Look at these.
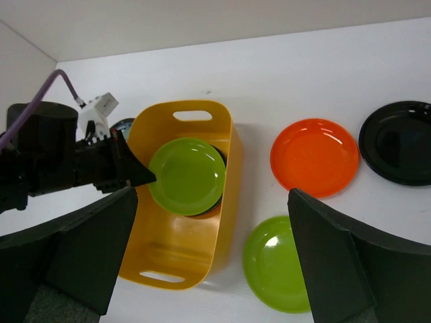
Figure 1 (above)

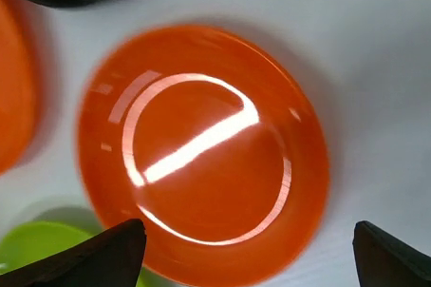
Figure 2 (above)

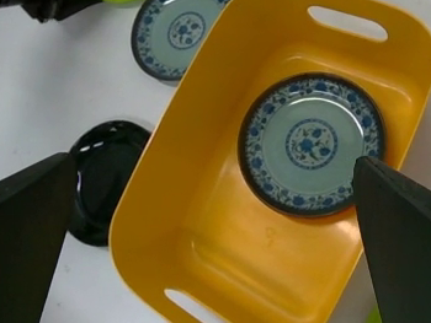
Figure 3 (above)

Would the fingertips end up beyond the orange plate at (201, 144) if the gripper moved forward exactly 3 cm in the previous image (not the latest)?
no
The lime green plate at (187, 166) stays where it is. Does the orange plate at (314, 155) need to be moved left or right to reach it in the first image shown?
left
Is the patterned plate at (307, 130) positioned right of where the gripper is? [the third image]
yes
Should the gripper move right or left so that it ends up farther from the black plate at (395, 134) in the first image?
left
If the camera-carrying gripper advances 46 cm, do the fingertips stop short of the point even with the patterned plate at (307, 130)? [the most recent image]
no
